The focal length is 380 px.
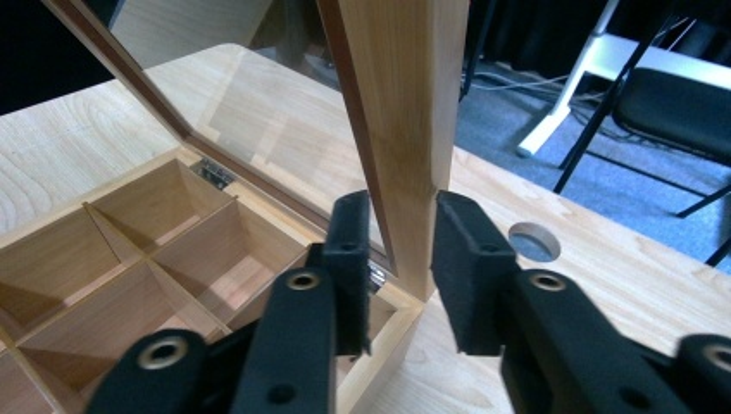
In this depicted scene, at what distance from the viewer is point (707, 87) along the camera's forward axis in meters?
1.045

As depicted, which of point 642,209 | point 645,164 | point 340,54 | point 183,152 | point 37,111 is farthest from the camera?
point 645,164

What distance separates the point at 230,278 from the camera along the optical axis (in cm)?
29.8

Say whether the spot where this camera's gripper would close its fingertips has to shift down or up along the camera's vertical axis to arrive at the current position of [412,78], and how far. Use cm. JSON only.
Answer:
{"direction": "up", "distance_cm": 3.5}

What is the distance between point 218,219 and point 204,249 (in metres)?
0.024

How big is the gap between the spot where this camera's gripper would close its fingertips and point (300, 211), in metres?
0.151

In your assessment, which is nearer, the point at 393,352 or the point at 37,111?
the point at 393,352

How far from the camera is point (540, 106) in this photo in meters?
1.808

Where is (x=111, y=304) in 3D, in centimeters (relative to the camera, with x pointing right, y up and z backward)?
(-14.9, -5.7, -21.8)

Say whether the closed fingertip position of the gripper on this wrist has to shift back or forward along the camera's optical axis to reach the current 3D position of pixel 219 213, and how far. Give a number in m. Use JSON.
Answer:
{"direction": "forward", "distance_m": 0.145}

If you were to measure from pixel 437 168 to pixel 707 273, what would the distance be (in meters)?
0.389

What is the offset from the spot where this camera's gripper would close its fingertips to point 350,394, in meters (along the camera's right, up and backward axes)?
(-0.016, -0.084, -0.067)

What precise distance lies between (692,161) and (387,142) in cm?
202.8

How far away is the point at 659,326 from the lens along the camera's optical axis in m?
0.305

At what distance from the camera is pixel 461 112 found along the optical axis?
1.712 metres

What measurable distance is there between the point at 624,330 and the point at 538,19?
194.7 cm

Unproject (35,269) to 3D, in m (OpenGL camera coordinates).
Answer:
(-0.214, -0.041, -0.241)

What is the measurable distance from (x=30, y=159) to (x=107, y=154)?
0.071 meters

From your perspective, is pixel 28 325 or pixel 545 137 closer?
pixel 28 325

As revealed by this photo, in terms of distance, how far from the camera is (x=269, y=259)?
0.290 m

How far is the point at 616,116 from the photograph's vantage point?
95.8 centimetres

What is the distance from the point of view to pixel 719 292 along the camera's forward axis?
33.5 centimetres

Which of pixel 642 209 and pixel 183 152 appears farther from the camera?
pixel 642 209

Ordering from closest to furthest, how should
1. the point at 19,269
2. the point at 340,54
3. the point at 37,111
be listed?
the point at 340,54 → the point at 19,269 → the point at 37,111

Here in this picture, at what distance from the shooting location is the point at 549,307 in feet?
0.203

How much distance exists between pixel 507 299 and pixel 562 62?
2.167 m

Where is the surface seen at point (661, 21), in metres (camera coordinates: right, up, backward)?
(0.690, 0.431, -0.867)
